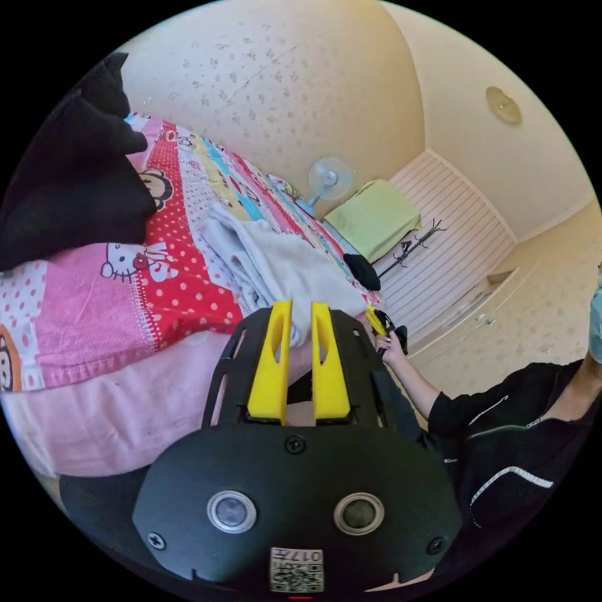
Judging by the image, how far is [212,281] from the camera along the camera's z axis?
0.229 m

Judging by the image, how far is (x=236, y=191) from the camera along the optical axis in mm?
553

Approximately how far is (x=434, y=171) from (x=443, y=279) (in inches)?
70.93

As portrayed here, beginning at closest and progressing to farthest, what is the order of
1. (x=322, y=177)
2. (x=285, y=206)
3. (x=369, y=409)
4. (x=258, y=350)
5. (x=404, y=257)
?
1. (x=369, y=409)
2. (x=258, y=350)
3. (x=285, y=206)
4. (x=322, y=177)
5. (x=404, y=257)

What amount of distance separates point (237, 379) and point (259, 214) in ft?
2.119

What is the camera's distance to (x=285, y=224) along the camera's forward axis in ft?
2.510

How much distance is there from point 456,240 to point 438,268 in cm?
52.7

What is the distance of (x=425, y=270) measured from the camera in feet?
7.264

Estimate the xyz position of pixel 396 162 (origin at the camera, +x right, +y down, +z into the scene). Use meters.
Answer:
(1.463, -2.242, 1.969)

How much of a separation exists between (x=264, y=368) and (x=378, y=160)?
9.567 feet

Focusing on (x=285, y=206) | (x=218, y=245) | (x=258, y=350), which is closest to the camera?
(x=258, y=350)

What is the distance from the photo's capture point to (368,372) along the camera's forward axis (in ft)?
0.248

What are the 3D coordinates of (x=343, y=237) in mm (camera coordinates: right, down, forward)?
(579, -980, 2377)

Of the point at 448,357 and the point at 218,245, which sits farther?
the point at 448,357

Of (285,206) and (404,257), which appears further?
(404,257)

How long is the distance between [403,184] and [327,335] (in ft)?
10.862

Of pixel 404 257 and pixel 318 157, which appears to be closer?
pixel 318 157

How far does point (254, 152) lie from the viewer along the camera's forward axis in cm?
115.8

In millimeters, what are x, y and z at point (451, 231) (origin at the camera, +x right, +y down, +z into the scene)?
(2190, -1112, 1901)

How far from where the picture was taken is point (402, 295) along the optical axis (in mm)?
2448

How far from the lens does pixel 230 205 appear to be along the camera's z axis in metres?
0.438

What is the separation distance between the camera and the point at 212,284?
0.673 feet

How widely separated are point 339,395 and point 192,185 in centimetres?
54.0
